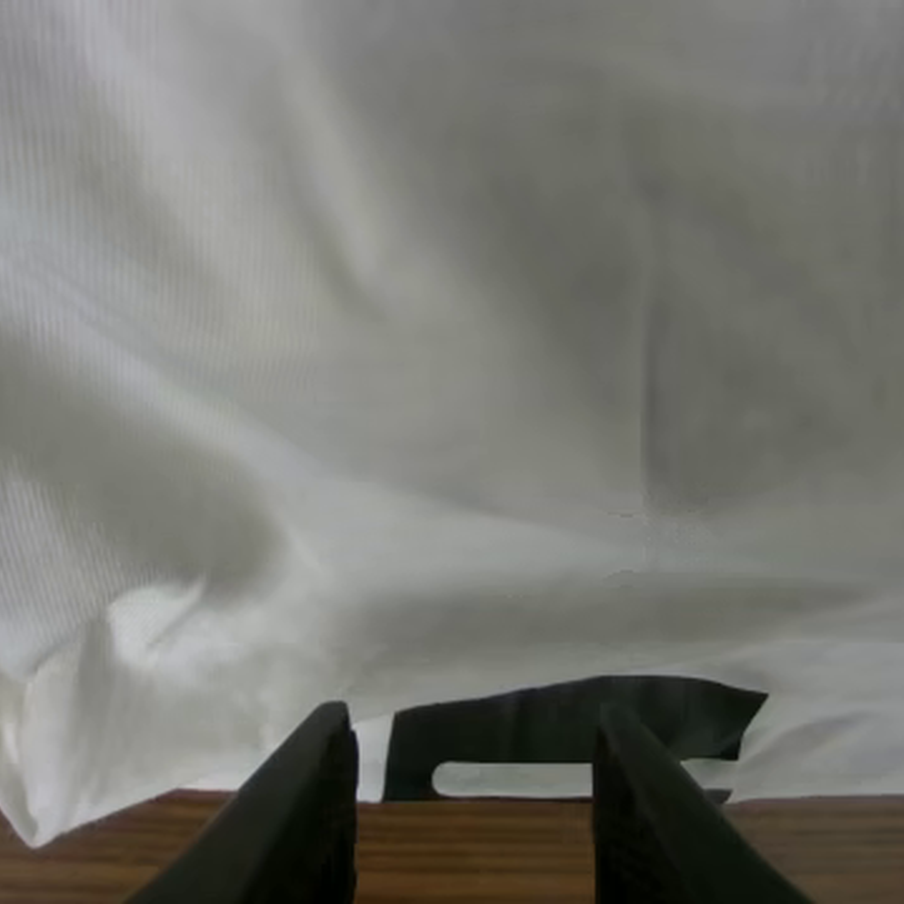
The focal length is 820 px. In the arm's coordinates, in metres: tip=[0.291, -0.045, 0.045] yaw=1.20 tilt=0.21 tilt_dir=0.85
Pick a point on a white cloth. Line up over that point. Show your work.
White cloth: at (398, 352)
Going straight down, the gripper lands at: (410, 477)
Error right in the image ≈ -0.002 m
Error up in the image ≈ 0.024 m
Image right, in the arm's axes = (cos(yaw), sin(yaw)) = (cos(1.20), sin(1.20)) = (0.362, 0.932)
Image up, in the arm's axes = (-sin(yaw), cos(yaw)) = (-0.932, 0.362)
Move = error right × image right + error up × image up = -0.002 × (0.362, 0.932) + 0.024 × (-0.932, 0.362) = (-0.023, 0.007) m
New position = tip + move = (0.291, -0.045) + (-0.023, 0.007) = (0.268, -0.038) m
Length of the move = √((-0.023)² + 0.007²) = 0.024 m
Lined up to begin with (within 0.02 m)? 0.024 ≥ 0.02, so no
